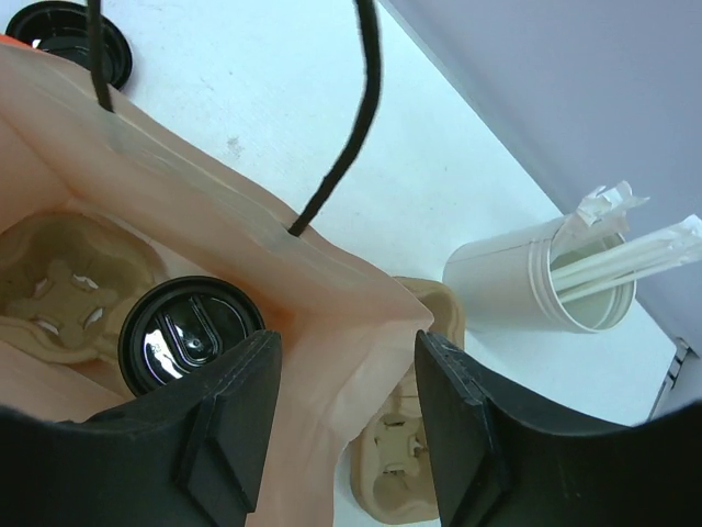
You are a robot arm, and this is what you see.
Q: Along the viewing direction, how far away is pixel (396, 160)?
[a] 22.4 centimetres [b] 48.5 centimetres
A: b
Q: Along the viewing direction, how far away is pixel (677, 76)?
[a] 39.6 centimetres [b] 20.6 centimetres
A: a
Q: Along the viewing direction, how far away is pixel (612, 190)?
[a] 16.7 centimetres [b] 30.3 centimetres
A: b
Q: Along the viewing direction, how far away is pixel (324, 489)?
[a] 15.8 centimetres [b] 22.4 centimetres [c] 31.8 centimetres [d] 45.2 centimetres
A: a
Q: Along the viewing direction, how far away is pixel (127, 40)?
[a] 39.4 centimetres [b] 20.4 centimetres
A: a
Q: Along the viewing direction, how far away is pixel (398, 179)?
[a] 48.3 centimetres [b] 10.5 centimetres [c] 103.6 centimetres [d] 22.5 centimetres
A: a
